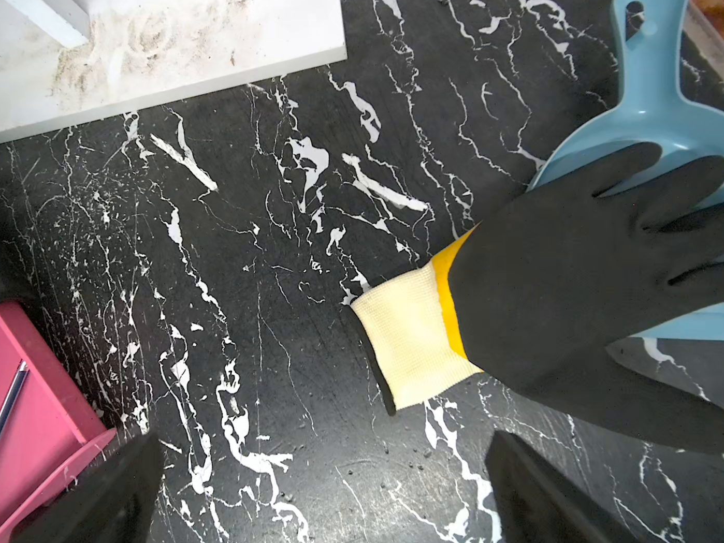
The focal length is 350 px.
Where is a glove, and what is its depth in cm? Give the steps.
Location: (584, 265)
Endpoints: (557, 409), (592, 162)
Apparent size = √((592 - 557)² + (409 - 162)²) = 249 px
Physical size ≈ 13.8 cm
Distance from the camera = focal length · physical size / apparent size = 350 · 13.8 / 249 = 19.4 cm
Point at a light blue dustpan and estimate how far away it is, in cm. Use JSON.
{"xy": [694, 131], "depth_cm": 20.6}
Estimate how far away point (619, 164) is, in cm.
21.1
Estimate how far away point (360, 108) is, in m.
0.27
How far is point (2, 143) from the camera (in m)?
0.34
